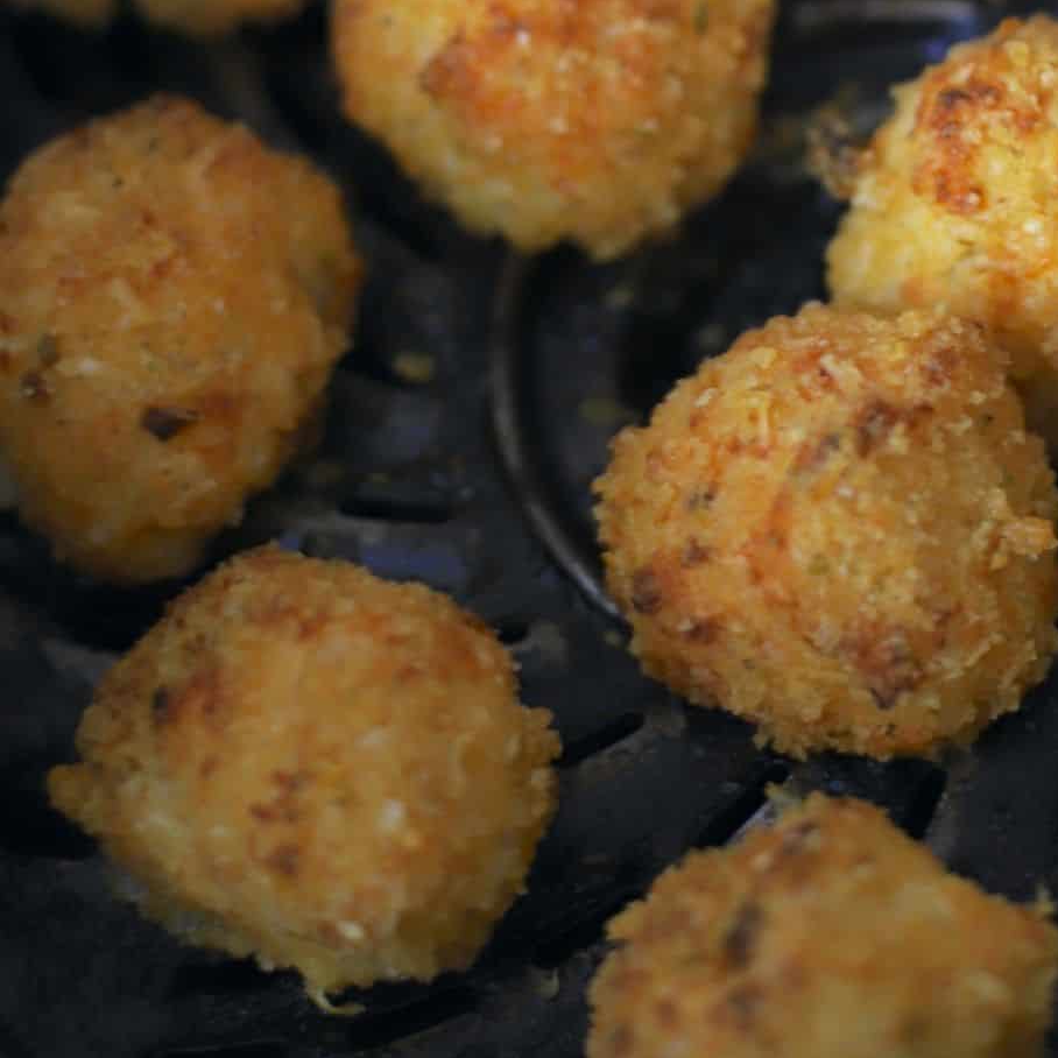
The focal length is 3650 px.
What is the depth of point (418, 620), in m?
0.295
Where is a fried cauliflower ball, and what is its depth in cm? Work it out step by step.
Position in the image: (317, 770)
Edge pixels: (86, 711), (540, 833)
Apparent span = sqrt((540 - 86)^2 + (833 - 711)^2) = 470 px
Real span ≈ 3.7 cm
Distance from the camera = focal length * real span / apparent span = 3650 * 3.7 / 470 = 28.7 cm
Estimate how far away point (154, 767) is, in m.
0.291
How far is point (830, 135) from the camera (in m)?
0.340
